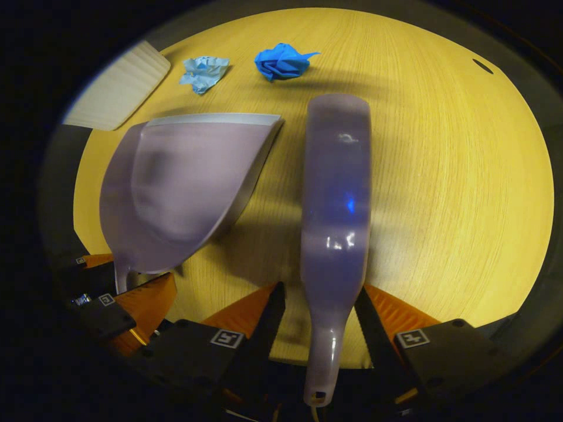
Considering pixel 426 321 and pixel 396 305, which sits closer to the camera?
pixel 426 321

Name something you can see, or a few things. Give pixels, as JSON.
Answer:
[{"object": "broom", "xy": [335, 193]}]

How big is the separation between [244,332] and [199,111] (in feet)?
0.758

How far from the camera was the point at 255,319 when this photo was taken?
97 mm

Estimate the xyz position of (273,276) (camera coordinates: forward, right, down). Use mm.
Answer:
(171, -9, 69)

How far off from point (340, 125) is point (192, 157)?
14.8cm

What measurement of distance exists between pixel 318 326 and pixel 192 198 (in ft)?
0.569

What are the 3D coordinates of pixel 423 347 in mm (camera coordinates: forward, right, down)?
(45, 59, 66)

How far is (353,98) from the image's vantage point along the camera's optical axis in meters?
0.103

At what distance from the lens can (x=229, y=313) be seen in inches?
4.04

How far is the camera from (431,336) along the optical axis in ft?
0.166

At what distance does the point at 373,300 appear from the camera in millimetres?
105

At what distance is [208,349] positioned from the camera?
0.197 feet

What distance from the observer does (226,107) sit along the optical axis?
16.8 cm

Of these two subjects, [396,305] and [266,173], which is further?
[266,173]

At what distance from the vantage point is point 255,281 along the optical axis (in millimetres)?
177

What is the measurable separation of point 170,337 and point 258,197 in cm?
13.9

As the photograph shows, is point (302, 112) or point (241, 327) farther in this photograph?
point (302, 112)
